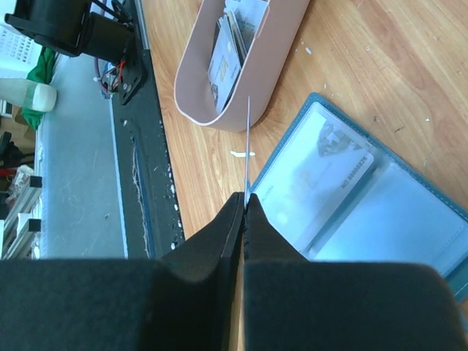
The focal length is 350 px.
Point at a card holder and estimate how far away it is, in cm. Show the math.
Location: (355, 208)
Endpoints: (277, 147), (465, 296)
Apparent span = √((465 − 277)² + (296 − 147)²) = 240 px
Real span ≈ 14.9 cm
Distance from the camera = focal length × real span / apparent span = 350 × 14.9 / 240 = 21.7 cm
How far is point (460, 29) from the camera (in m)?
0.199
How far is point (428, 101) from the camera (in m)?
0.205
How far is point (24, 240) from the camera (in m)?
0.768
